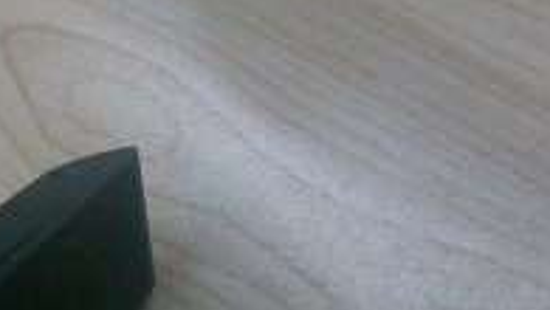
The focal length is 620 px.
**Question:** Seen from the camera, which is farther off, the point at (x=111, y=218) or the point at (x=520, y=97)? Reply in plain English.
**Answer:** That would be the point at (x=520, y=97).

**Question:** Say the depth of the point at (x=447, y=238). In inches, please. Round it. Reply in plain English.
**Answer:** About 4 inches from the camera.

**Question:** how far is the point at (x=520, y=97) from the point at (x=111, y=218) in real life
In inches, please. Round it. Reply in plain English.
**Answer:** Looks like 3 inches.

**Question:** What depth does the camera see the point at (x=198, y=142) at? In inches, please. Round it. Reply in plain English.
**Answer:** Looks like 4 inches.

